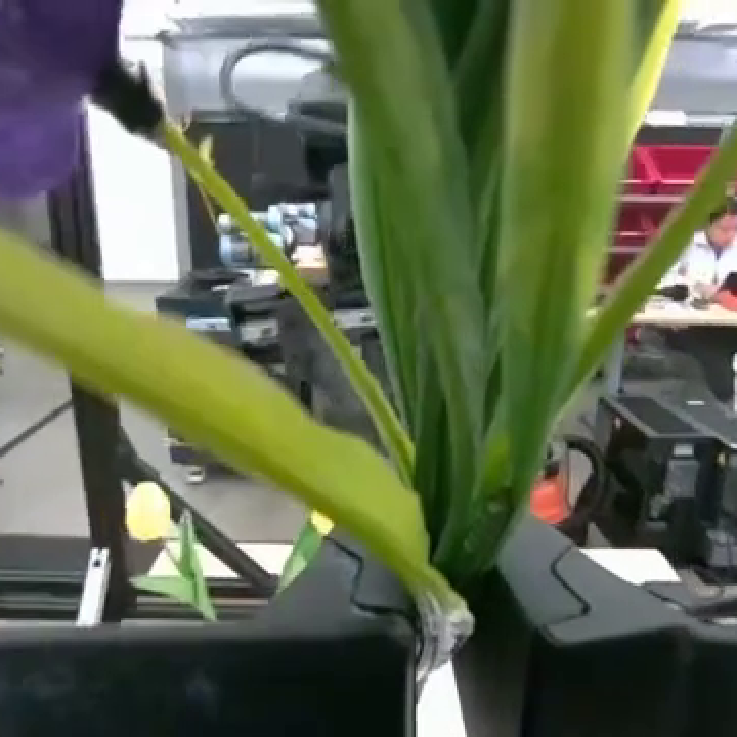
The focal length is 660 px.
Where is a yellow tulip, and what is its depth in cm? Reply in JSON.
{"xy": [146, 502], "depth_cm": 49.2}
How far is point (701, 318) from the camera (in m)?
3.04
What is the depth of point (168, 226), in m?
4.54
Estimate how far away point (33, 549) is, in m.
2.52
